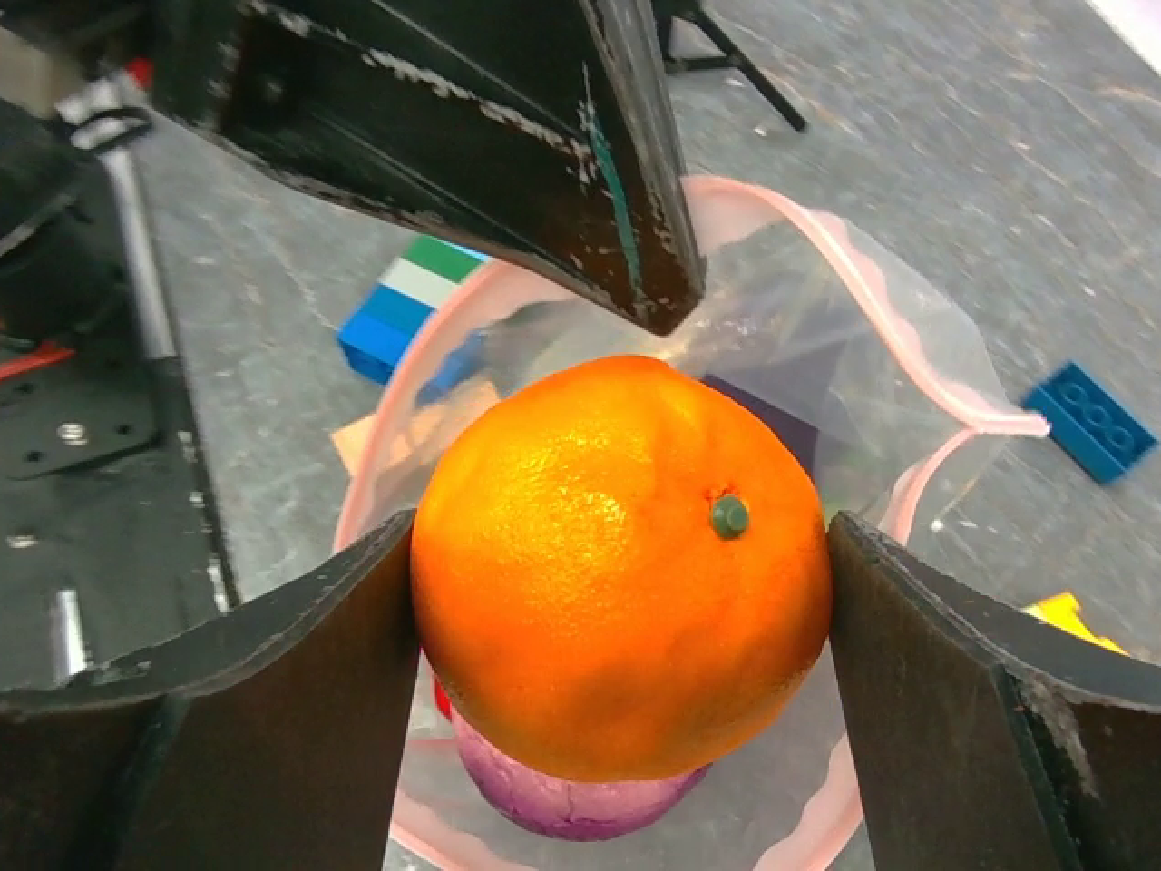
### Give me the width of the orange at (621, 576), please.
Somewhere near 6.9 cm.

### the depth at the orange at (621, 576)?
The orange at (621, 576) sits about 11.2 cm away.

